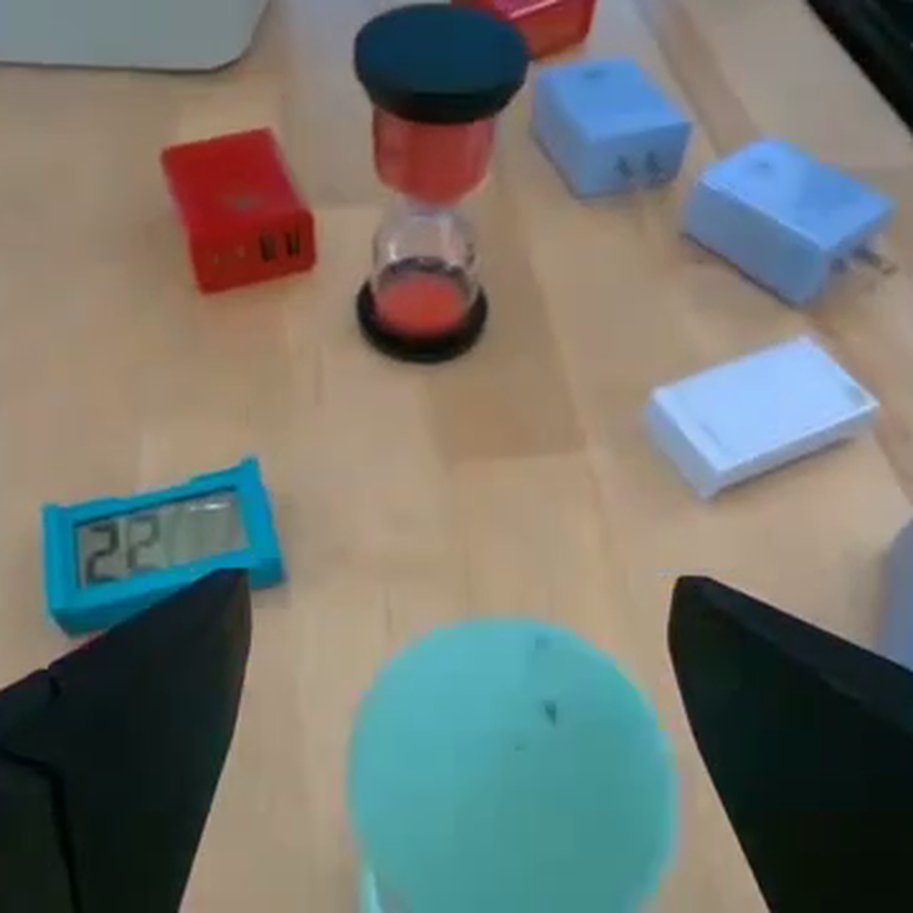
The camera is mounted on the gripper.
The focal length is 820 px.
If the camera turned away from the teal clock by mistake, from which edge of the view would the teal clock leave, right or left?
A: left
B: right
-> A
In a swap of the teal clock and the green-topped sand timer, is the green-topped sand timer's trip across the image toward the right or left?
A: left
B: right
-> A
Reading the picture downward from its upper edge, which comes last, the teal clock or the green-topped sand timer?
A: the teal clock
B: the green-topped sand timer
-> B
